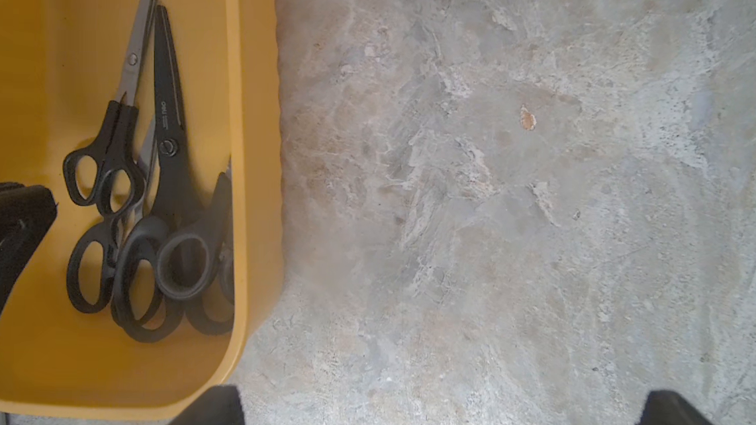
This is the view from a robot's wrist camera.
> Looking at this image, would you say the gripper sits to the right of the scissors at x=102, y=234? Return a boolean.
True
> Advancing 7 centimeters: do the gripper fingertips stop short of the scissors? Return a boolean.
True
